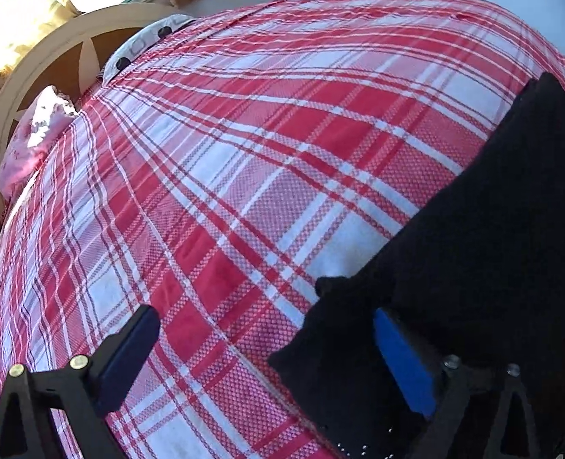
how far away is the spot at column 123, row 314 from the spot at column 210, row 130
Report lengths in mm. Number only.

202

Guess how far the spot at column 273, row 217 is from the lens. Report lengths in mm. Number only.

155

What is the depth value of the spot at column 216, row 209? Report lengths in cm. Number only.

18.1

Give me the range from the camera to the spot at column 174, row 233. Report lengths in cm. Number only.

19.1

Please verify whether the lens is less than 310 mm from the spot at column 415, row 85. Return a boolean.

true

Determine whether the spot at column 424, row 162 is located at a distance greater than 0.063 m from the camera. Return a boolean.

true

